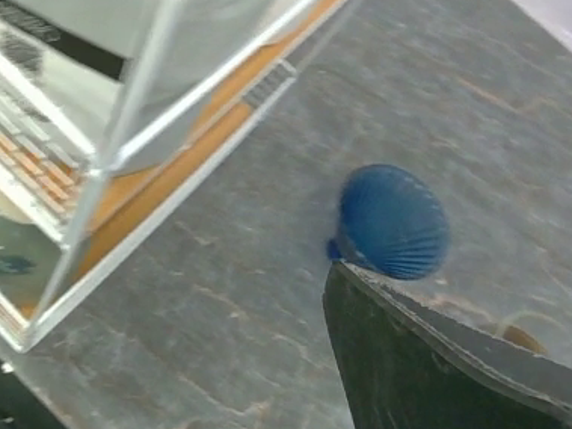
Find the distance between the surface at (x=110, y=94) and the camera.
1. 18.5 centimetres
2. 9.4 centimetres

1

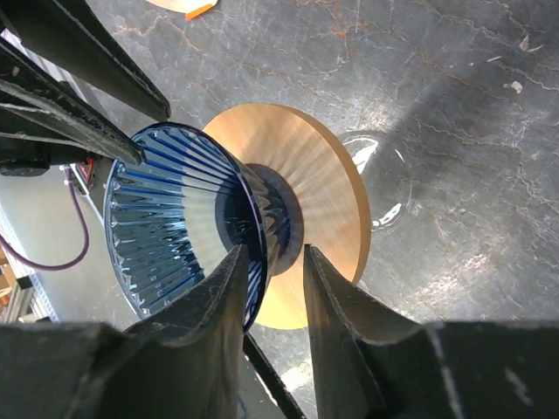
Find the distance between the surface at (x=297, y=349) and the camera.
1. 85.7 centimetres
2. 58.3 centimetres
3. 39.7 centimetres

3

